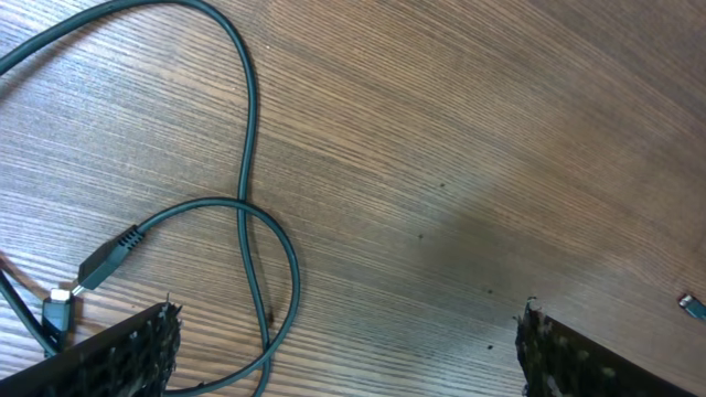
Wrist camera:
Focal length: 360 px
[INFO] greater camera distance (point 175,105, point 581,307): point 581,307
[INFO] point 460,244 to point 581,307 dist: 15 centimetres
[INFO] more distant: point 84,208 or point 437,371: point 437,371
[INFO] point 522,312 depth (from camera): 31 centimetres
